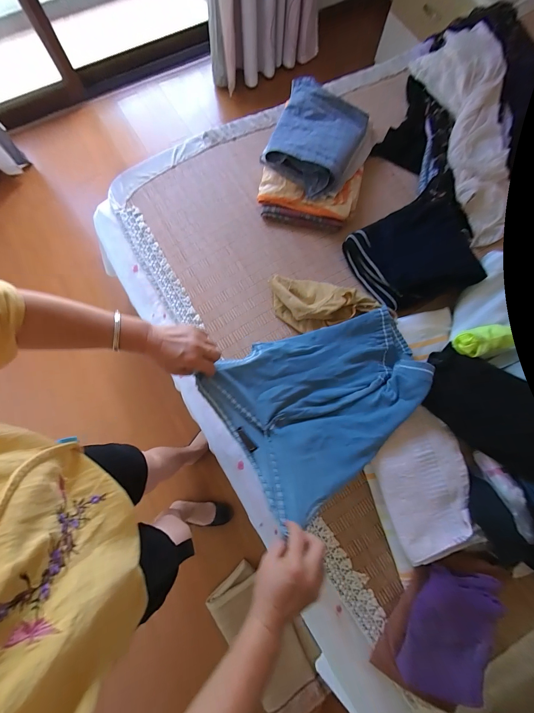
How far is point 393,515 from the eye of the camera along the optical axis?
559 millimetres

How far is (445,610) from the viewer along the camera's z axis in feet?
1.814

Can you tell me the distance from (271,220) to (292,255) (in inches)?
4.44

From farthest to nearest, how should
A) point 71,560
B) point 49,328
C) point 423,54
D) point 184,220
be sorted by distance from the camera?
1. point 423,54
2. point 184,220
3. point 49,328
4. point 71,560

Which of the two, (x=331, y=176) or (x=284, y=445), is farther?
(x=331, y=176)

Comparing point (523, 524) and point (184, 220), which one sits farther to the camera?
point (184, 220)

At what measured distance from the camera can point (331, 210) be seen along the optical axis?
76.0cm

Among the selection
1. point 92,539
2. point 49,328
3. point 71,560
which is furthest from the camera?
point 49,328

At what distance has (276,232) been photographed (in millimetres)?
784

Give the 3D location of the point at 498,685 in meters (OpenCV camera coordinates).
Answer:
(0.464, 0.658, 0.572)

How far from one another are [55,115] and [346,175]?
1.731 m

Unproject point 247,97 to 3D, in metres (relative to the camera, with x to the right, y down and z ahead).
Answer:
(-0.114, -1.517, 1.674)

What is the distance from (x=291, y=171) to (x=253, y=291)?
0.330m

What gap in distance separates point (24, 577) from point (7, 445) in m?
0.115

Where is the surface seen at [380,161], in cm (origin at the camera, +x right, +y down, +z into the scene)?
(34.7, -59.4, 87.2)

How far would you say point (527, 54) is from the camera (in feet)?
2.882

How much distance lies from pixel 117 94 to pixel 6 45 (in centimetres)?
64.9

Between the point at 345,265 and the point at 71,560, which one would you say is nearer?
the point at 71,560

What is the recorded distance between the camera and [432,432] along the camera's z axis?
58.8 centimetres

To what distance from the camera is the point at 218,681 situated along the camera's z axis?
11.65 inches

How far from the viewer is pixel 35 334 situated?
13.42 inches

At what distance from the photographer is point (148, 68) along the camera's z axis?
1.717 meters

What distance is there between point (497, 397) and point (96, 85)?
2370mm
